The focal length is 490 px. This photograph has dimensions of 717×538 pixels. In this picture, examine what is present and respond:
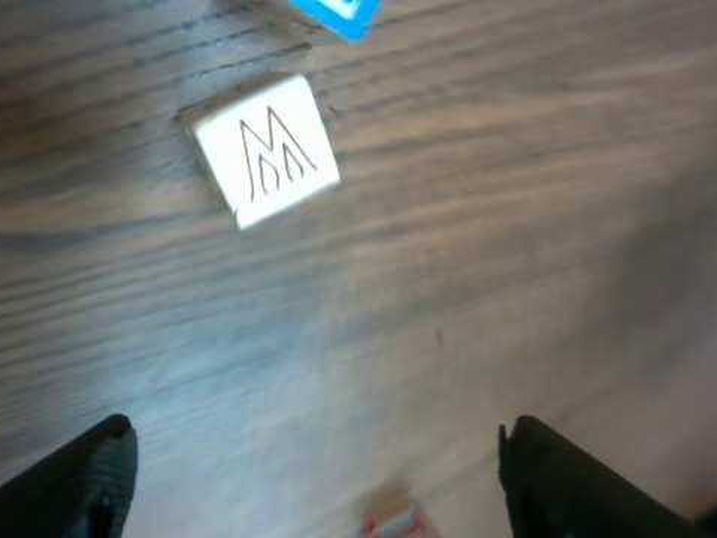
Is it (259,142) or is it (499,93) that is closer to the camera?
(259,142)

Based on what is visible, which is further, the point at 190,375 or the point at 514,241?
the point at 514,241

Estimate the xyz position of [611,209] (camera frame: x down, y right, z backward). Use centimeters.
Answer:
(-2.7, 11.7, -23.6)

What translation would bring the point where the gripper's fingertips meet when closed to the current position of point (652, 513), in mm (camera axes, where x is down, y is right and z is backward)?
(-4, 46, 32)

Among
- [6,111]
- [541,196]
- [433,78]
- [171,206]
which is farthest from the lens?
[541,196]

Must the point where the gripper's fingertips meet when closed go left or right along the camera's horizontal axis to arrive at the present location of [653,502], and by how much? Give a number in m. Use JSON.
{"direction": "right", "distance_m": 0.048}

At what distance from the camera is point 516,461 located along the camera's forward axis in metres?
0.092

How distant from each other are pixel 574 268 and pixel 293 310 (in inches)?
5.53

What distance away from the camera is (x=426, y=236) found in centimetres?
19.6

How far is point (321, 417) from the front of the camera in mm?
207

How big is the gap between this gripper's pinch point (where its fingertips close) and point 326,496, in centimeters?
15.1

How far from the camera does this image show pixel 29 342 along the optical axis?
0.144m

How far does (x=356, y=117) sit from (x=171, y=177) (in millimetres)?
64

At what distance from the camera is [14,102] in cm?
12.0

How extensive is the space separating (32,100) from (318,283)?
107mm

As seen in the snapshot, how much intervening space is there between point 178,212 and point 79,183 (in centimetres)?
2.9

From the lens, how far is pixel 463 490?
271mm

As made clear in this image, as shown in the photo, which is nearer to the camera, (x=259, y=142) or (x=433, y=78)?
(x=259, y=142)

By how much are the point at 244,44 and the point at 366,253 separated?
0.084 meters

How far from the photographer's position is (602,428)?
0.307 meters

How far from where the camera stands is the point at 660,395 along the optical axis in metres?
0.322

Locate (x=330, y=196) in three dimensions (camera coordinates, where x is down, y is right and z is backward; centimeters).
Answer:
(-2.5, -1.0, -17.1)

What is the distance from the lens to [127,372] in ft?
0.530

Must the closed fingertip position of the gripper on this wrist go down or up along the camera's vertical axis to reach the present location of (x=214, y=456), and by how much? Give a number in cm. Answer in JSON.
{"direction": "down", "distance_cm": 4.2}

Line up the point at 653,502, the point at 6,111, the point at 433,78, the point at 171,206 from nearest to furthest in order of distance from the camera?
the point at 653,502
the point at 6,111
the point at 171,206
the point at 433,78

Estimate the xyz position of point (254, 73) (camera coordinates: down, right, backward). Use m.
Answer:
(-0.059, -0.032, -0.144)

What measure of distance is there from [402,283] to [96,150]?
0.121 meters
